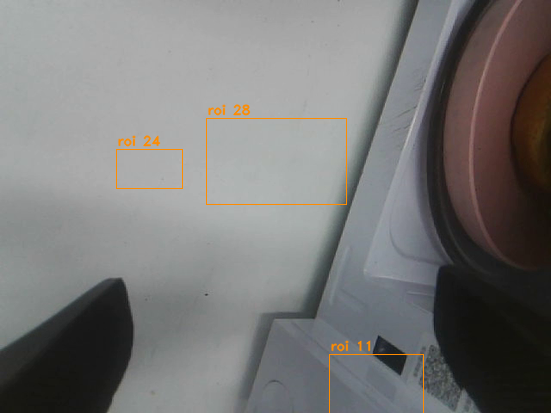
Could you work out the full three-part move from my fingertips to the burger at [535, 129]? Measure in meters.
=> right: 0.177 meters; up: 0.007 meters; forward: 0.182 meters
